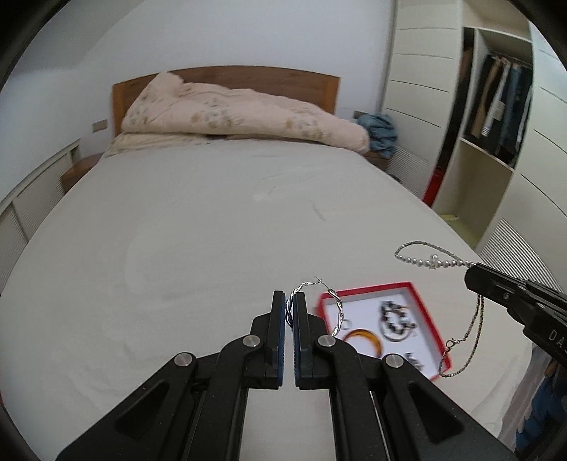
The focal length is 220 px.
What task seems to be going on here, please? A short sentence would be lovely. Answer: Grippers seem to be handling jewelry over a bed, perhaps sorting it into or out of a tray.
Which of these is closer to the viewer: the surface at x=326, y=380 or the surface at x=435, y=325? Answer: the surface at x=326, y=380
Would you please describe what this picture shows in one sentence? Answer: Black grippers hold a silver hoop and a beaded strand above a large bed with a white sheet, where a red-edged tray of jewelry rests, with a wooden headboard and an open wardrobe of clothes behind.
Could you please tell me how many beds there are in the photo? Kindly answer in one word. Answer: One
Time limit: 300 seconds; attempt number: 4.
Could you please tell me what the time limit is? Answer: 300 seconds
